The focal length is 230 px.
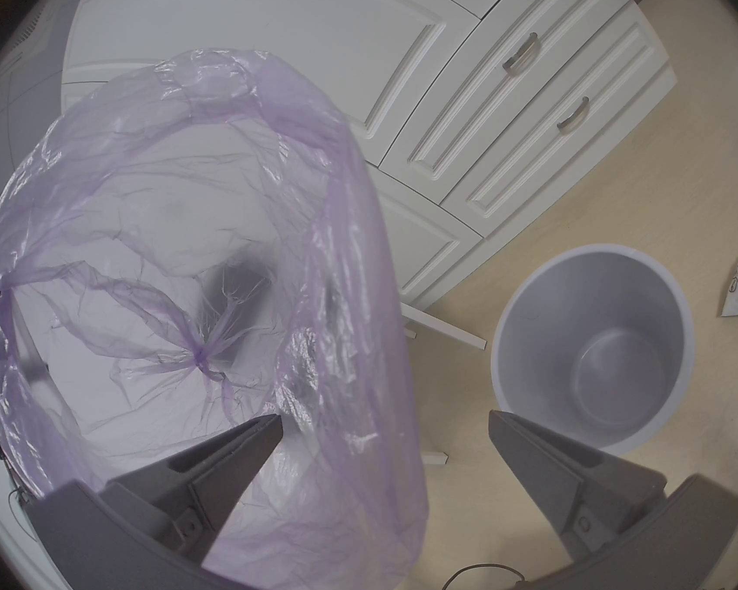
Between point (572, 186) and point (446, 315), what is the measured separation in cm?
57.0

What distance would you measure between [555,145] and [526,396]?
0.553m

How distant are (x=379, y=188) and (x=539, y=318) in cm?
46.3

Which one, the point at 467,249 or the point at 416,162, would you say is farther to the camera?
the point at 467,249

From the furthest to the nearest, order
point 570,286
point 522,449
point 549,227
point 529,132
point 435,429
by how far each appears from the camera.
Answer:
point 435,429
point 549,227
point 529,132
point 570,286
point 522,449

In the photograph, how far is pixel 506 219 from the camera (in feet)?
1.804

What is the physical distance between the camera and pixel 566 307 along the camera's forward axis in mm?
261

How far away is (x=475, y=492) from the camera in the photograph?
379mm

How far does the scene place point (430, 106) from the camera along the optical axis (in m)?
0.377

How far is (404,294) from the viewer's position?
0.853m

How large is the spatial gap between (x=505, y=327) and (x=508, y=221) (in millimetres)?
442

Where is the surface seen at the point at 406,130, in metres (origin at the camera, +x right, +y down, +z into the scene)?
(0.077, -0.359, 0.425)

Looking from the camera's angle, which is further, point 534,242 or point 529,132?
point 534,242

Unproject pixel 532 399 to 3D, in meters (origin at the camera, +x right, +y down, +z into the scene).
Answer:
(0.221, 0.140, 0.243)

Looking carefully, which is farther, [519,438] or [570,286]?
[570,286]

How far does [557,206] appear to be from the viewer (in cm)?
47.4

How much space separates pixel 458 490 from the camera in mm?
417

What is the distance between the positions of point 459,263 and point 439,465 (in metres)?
0.621

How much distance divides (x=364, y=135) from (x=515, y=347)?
0.512 metres

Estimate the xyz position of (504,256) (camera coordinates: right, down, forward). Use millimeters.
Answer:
(412, -122, 617)

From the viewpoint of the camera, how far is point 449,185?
20.03 inches

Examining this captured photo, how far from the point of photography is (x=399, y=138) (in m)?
0.441

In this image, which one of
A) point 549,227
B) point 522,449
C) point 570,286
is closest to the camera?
point 522,449
